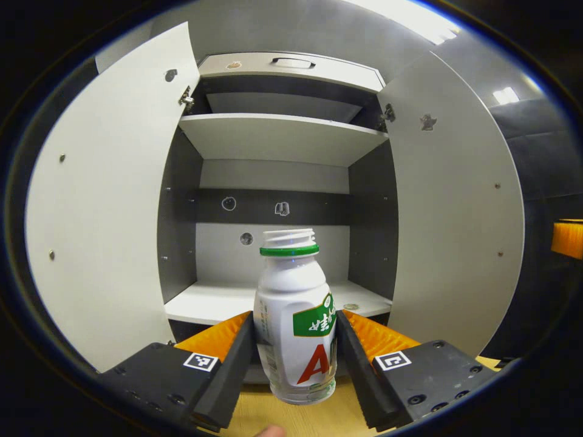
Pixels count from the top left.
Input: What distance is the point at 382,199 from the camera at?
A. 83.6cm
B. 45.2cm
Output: B
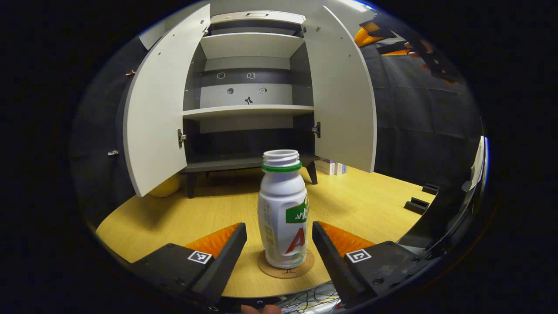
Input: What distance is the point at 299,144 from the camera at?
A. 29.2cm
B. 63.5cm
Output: B
